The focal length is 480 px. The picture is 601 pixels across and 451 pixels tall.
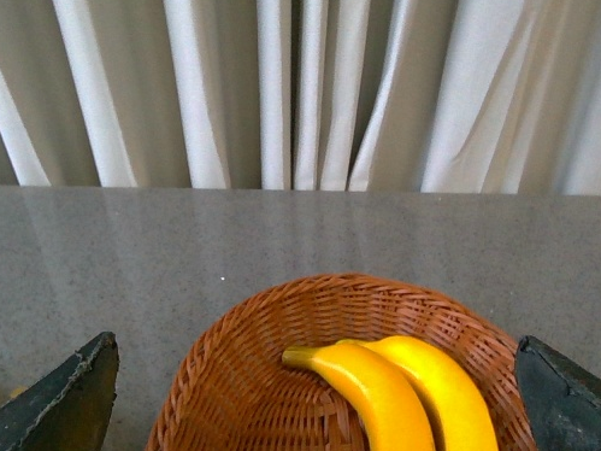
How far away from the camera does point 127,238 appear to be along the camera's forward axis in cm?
57.1

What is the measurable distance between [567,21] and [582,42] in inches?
1.57

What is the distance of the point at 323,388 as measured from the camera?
14.33 inches

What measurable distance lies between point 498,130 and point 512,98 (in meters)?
0.04

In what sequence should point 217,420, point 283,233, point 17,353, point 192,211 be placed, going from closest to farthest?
point 217,420 < point 17,353 < point 283,233 < point 192,211

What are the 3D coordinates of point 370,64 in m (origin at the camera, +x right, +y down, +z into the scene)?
(0.083, -0.192, 0.584)

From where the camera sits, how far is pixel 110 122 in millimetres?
637

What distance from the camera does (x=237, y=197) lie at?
0.66 m

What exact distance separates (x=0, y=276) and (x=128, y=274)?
0.14 meters

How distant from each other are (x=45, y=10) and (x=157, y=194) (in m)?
0.27

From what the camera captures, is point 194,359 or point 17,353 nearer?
point 194,359

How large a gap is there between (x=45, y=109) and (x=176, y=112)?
0.19 m

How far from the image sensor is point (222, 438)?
1.037ft

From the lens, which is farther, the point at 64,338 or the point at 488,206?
the point at 488,206

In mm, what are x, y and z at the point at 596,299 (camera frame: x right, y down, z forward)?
(293, 74, 483)

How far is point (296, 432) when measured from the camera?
33.2 cm

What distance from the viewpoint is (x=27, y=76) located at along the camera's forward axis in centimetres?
63.7

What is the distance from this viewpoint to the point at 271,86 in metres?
0.59

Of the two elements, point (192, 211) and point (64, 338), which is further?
point (192, 211)

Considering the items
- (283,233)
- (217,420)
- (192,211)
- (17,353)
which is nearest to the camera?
(217,420)

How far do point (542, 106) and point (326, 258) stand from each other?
32.5 centimetres

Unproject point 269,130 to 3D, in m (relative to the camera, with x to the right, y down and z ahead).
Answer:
(-0.041, -0.123, 0.628)

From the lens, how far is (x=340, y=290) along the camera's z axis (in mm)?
392
